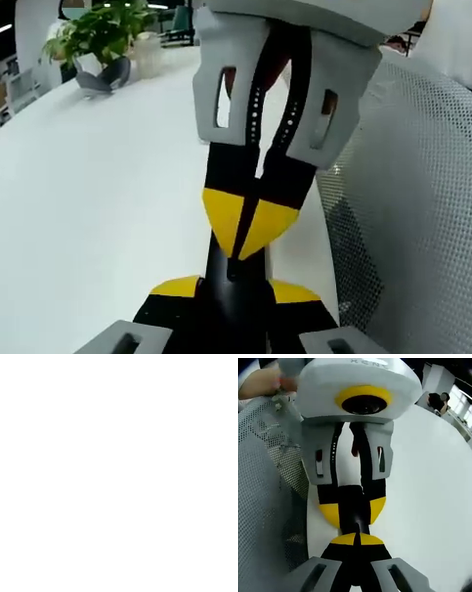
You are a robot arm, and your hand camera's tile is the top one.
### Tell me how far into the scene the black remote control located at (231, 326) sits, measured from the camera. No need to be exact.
0.09m.

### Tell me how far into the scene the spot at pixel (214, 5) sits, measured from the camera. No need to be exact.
0.06m.

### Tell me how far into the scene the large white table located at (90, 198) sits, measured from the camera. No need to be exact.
0.17m.

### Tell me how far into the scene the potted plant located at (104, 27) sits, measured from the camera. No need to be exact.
0.36m.

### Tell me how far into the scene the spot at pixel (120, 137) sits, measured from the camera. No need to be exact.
0.26m.

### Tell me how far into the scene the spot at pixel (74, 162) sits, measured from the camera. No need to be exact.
0.22m.

